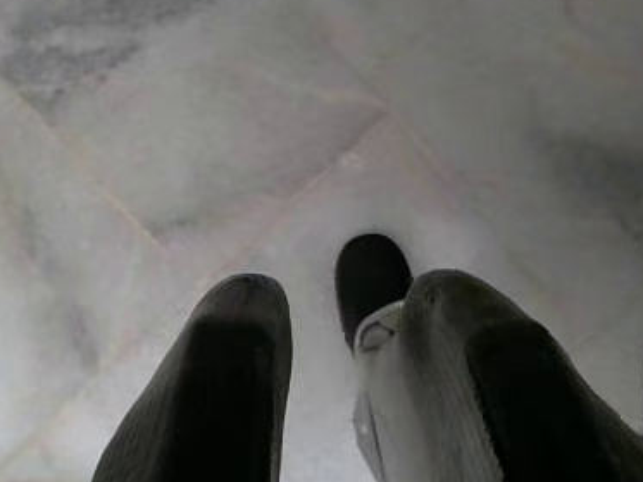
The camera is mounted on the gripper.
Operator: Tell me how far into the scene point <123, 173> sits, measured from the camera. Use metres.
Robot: It's about 0.666 m away.
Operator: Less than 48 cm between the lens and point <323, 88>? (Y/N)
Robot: N
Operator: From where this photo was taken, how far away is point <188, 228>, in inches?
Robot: Looks like 26.2 in.
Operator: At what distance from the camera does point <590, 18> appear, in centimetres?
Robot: Around 65.9 cm.
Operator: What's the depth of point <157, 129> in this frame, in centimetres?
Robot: Roughly 66.5 cm from the viewpoint.
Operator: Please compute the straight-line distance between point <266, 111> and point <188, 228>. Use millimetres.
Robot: Estimated: 134 mm.
